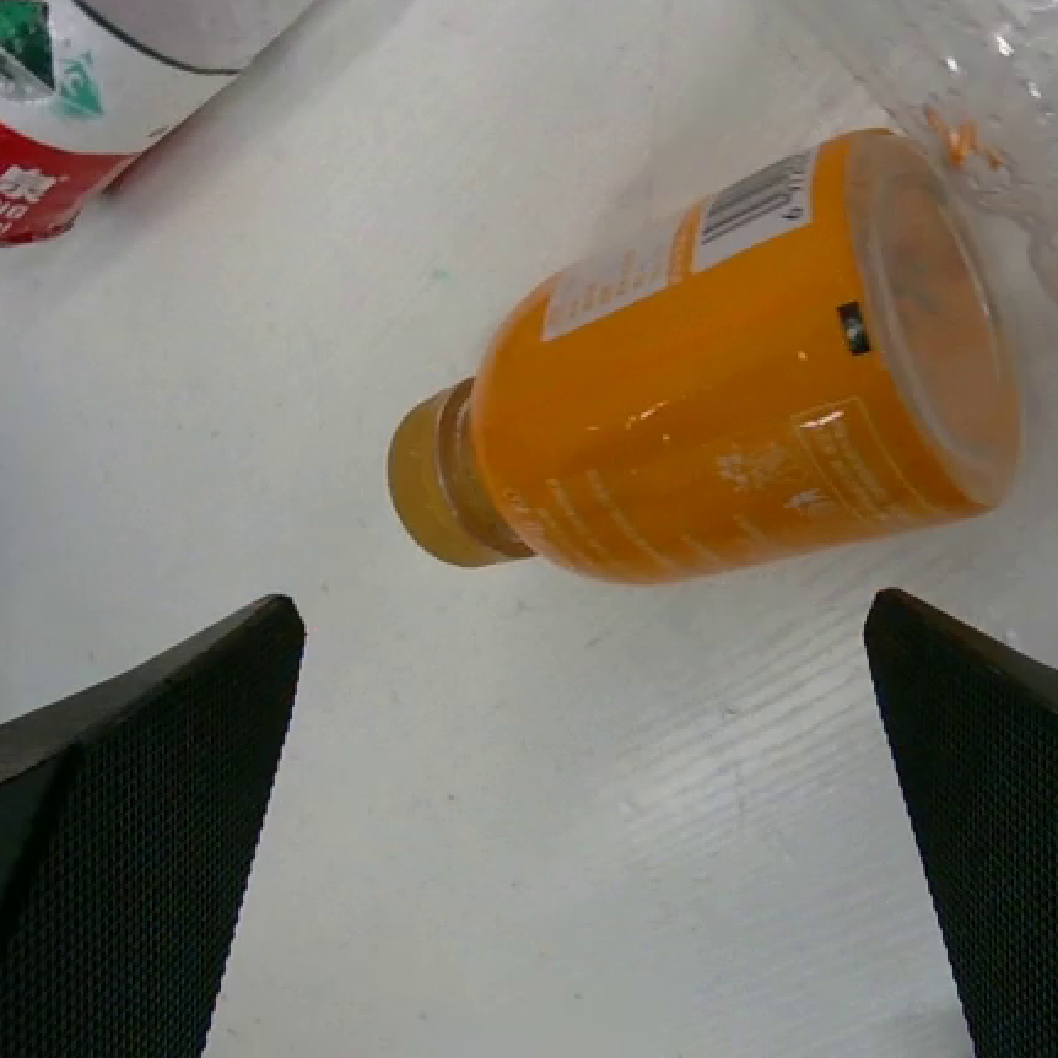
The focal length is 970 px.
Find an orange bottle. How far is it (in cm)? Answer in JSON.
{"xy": [735, 371], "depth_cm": 13.6}
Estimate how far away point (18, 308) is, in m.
0.30
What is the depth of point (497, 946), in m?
0.28
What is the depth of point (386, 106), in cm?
22.4
